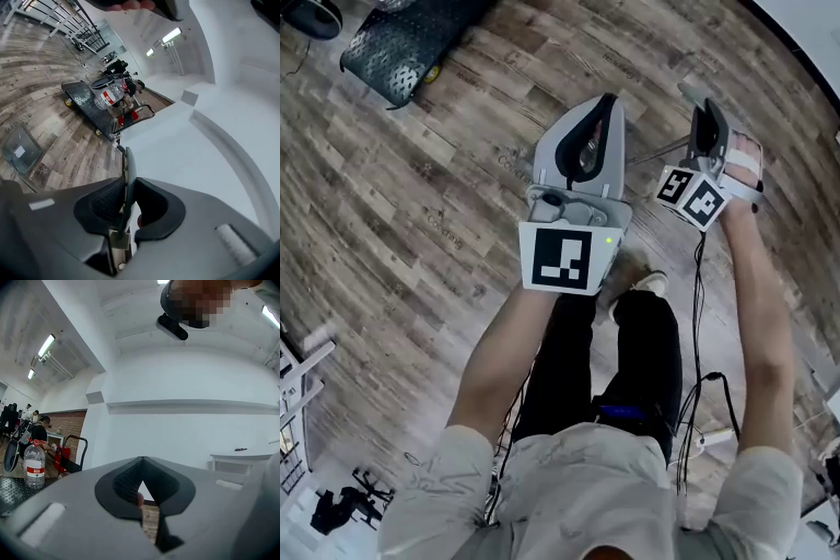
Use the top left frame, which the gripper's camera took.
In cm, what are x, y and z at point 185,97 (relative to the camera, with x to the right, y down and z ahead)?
(432.8, -392.2, 693.4)

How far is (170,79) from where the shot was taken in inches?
569.54

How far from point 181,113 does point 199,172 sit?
4.689 m

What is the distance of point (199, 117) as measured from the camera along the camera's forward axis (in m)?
5.830

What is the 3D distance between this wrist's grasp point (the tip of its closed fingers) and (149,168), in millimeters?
5954

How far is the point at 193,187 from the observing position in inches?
149.38

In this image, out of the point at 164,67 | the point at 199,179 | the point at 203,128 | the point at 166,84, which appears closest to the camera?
the point at 199,179

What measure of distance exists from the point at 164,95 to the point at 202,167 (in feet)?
34.397

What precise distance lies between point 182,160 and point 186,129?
8.641ft

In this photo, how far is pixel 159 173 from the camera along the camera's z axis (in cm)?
517.4

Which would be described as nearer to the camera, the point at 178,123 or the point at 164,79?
the point at 178,123

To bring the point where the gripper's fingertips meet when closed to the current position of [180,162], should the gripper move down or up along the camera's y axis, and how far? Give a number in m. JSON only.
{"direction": "down", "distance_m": 1.346}

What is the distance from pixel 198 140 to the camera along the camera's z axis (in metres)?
5.260

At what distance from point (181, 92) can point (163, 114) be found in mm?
5800

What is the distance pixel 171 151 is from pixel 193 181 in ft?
7.895

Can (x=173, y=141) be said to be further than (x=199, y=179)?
Yes

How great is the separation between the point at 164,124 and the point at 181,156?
9.476 ft

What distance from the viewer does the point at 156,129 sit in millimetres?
6978

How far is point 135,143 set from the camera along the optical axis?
727.4 cm

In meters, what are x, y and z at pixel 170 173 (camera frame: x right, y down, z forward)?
(1.893, 2.062, 4.863)

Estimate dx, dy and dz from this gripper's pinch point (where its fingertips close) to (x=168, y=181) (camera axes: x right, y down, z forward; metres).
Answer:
(1.723, 2.386, 4.495)

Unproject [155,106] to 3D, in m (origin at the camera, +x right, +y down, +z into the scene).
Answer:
(2.250, -4.625, 11.191)

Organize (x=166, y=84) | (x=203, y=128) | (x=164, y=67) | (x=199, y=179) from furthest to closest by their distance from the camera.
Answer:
(x=164, y=67), (x=166, y=84), (x=203, y=128), (x=199, y=179)

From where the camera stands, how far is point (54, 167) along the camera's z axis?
185.5 cm

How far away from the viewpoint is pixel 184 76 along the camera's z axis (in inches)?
493.42

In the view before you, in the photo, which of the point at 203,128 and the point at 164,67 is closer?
the point at 203,128
